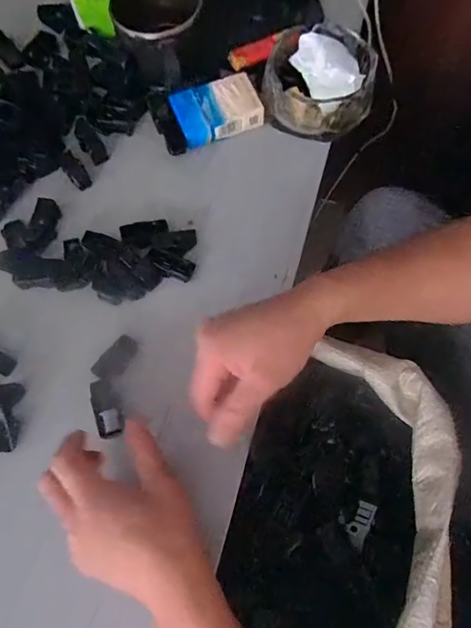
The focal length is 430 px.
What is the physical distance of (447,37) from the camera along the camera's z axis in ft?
2.191

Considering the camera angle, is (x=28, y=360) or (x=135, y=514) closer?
(x=135, y=514)

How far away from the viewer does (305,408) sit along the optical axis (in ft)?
1.378

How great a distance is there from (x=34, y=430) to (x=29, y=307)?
0.383 feet

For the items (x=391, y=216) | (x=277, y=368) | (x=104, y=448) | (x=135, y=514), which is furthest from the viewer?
(x=391, y=216)

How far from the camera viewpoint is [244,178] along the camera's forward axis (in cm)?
49.0

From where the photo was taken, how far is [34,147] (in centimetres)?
49.8

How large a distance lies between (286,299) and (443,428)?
0.596ft

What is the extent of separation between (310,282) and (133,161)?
259 millimetres

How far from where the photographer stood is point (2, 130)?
19.38 inches

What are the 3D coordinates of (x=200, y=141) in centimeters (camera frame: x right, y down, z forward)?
(-3.9, -17.6, 50.0)

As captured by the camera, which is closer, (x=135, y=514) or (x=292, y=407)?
(x=135, y=514)

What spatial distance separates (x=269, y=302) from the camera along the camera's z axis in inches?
13.79

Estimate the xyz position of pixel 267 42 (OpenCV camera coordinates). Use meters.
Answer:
(0.034, -0.285, 0.532)

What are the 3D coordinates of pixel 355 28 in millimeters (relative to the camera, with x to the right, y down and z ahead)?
(145, -338, 604)

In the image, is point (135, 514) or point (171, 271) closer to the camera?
point (135, 514)

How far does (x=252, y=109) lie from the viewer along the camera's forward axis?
0.504 meters

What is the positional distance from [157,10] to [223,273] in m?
0.310

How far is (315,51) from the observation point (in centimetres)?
49.0

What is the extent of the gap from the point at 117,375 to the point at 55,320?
0.086 metres

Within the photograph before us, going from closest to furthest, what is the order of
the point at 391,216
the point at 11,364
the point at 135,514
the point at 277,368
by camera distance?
the point at 135,514, the point at 277,368, the point at 11,364, the point at 391,216

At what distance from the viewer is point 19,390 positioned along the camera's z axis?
0.375 metres
